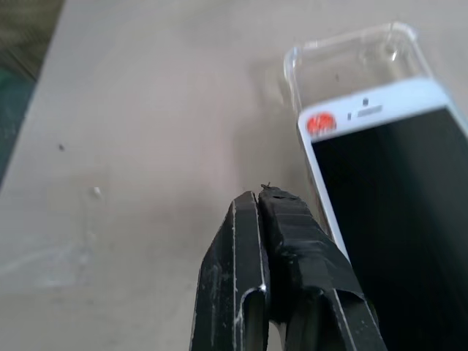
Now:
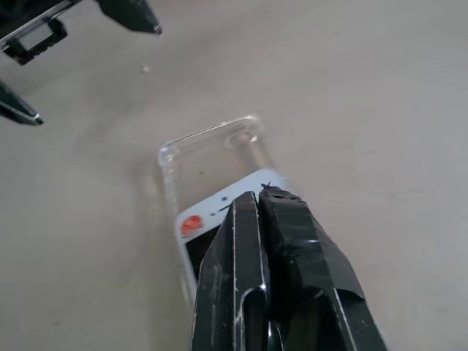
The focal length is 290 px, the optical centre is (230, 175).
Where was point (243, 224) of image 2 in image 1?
on the gripper
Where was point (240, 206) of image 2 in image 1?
on the gripper
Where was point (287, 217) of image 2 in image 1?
on the gripper
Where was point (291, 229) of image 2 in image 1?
on the gripper
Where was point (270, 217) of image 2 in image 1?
on the gripper
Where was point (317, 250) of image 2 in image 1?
on the gripper
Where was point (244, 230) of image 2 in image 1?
on the gripper
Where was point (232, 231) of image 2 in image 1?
on the gripper
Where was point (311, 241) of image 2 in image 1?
on the gripper
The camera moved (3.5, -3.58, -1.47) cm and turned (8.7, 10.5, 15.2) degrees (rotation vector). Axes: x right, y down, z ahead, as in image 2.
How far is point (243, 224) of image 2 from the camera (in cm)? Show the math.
In image 1: it moves with the camera, so can't triangulate
Depth by eye ≈ 7.1 cm
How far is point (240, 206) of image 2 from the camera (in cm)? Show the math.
In image 1: it moves with the camera, so can't triangulate
Depth by eye ≈ 7.9 cm
